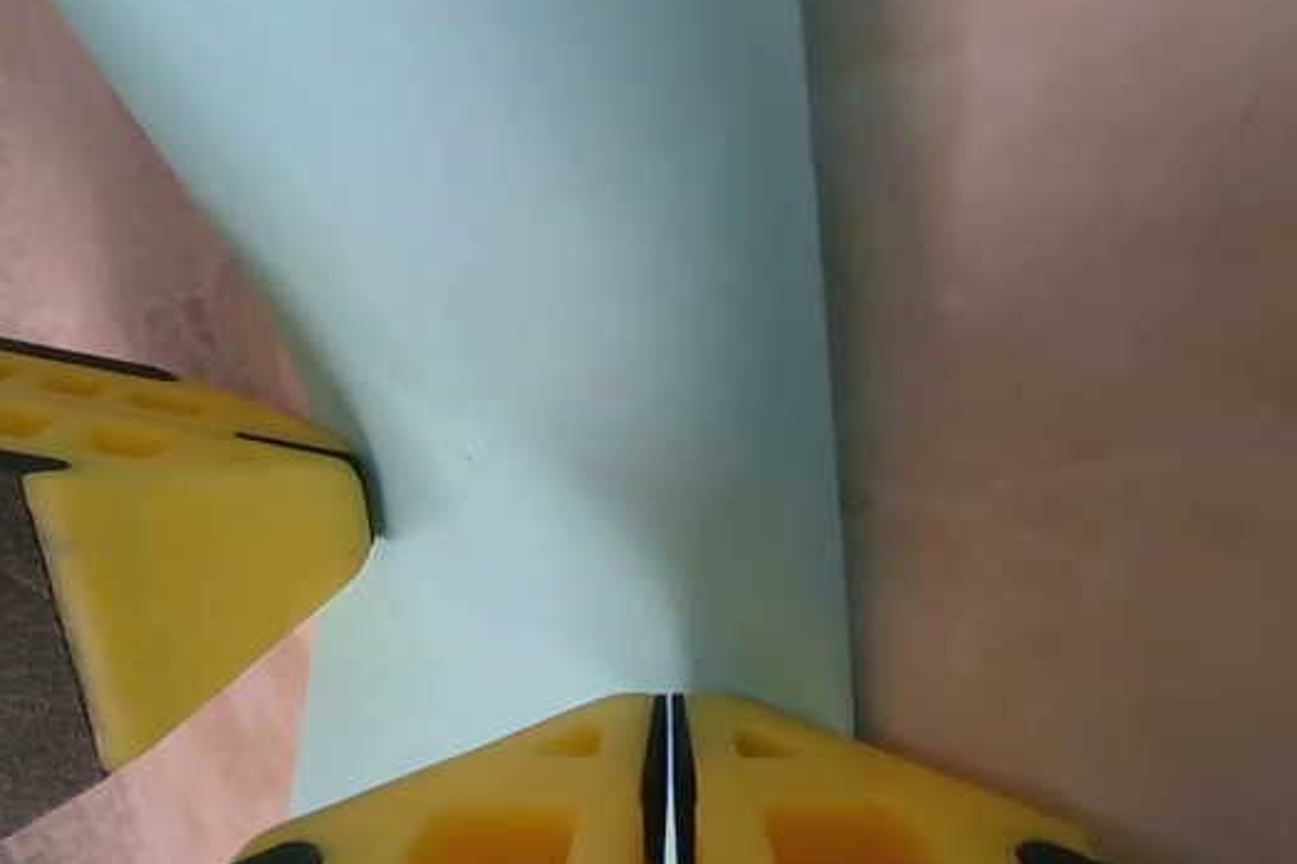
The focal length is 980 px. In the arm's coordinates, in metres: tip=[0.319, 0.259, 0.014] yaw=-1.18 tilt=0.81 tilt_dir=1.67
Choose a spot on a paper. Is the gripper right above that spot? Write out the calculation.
Paper: pixel (516, 139)
Going straight down, the gripper lands at: (704, 720)
Offset right in the image ~ -0.022 m
Offset up in the image ~ 0.055 m
Image right, in the arm's axes = (cos(yaw), sin(yaw)) = (cos(-1.18), sin(-1.18)) = (0.381, -0.925)
Image up, in the arm's axes = (-sin(yaw), cos(yaw)) = (0.925, 0.381)
Move = offset right * image right + offset up * image up = -0.022 * (0.381, -0.925) + 0.055 * (0.925, 0.381) = (0.042, 0.041) m
New position = tip + move = (0.319, 0.259) + (0.042, 0.041) = (0.361, 0.300) m
Distance to move = sqrt(0.042**2 + 0.041**2) = 0.059 m
Lined up (within 0.02 m)? 0.059 >= 0.02, so no
